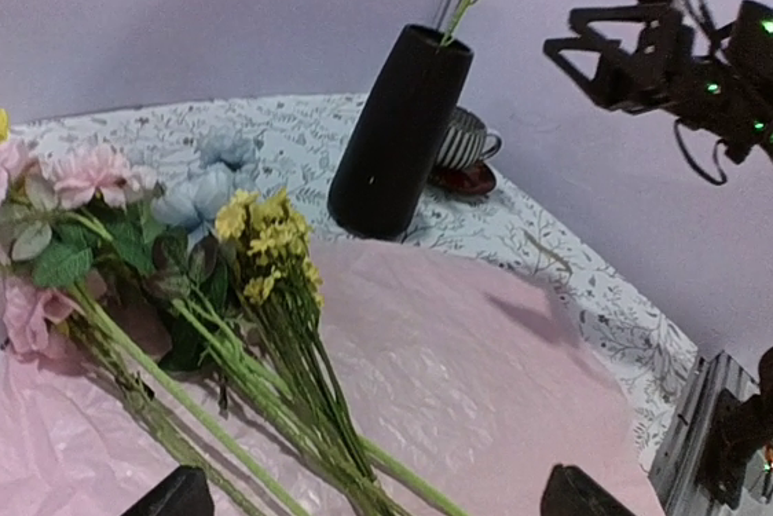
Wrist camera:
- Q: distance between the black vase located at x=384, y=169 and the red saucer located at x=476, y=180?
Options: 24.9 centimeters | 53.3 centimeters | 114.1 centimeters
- 24.9 centimeters
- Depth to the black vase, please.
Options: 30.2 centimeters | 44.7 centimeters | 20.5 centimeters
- 44.7 centimeters
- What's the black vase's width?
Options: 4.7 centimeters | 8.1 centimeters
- 8.1 centimeters
